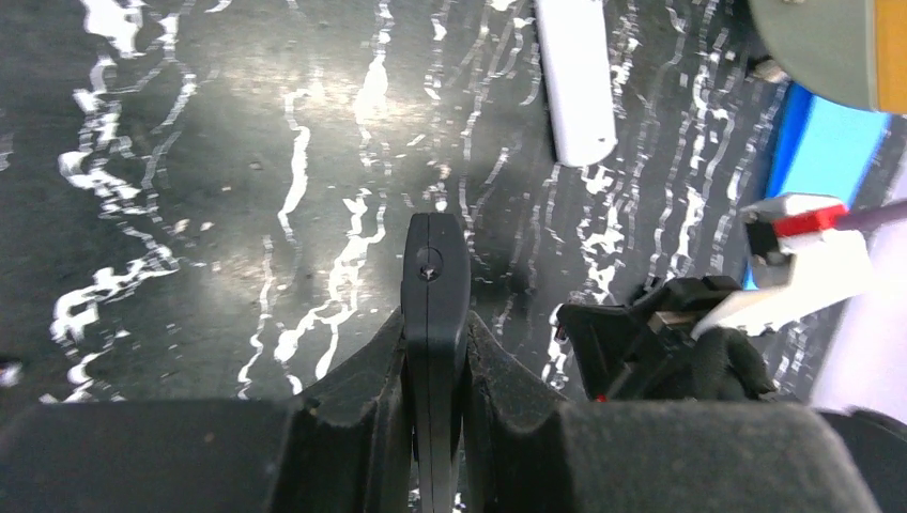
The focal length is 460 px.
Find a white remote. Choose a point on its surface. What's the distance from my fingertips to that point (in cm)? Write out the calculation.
Where the fingertips would meet: at (437, 316), depth ≈ 14.9 cm
White remote: at (590, 149), depth ≈ 32.4 cm
Ahead = object depth - fingertip depth = 32.4 - 14.9 = 17.5 cm
Right of the fingertips ≈ 10.5 cm
Down from the fingertips ≈ -9.6 cm
Total distance = √(ahead² + right² + down²) = √(17.5² + 10.5² + (-9.6)²) = 22.6 cm
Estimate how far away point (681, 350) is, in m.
0.22
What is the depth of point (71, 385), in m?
0.23
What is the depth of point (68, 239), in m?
0.22
